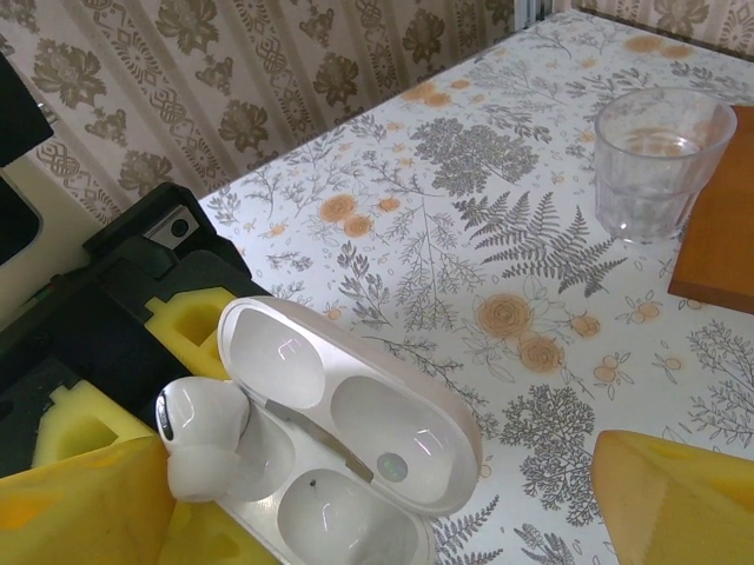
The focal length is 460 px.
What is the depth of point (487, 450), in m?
0.292
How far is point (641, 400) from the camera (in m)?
0.286
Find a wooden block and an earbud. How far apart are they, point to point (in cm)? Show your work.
Wooden block: pixel (713, 273), depth ≈ 30.9 cm
Earbud: pixel (203, 412), depth ≈ 8.4 cm
Offset across the image ≈ 26.1 cm
Depth offset = 30.9 - 8.4 = 22.5 cm
Straight-line distance = √(offset across the image² + depth offset²) = √(26.1² + 22.5²) = 34.5 cm
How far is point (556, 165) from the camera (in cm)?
44.0
